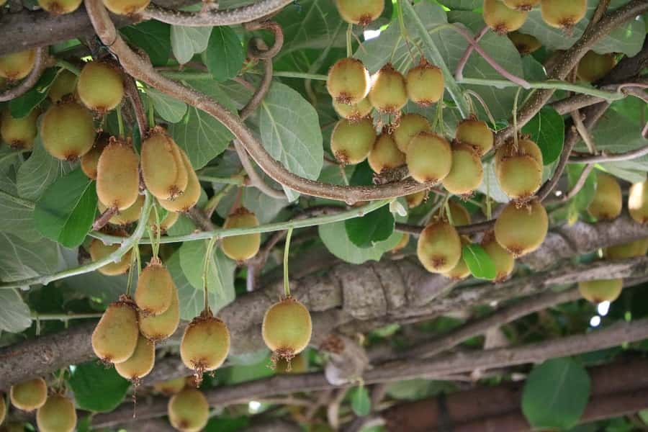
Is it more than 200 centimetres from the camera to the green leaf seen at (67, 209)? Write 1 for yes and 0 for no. 0
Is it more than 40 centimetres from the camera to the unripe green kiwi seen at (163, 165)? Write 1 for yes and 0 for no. 1
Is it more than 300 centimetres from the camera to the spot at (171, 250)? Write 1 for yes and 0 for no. 0
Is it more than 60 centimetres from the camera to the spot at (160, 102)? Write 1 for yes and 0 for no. 1
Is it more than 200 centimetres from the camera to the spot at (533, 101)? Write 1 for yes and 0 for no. 0
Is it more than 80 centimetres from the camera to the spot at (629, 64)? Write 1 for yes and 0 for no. 1
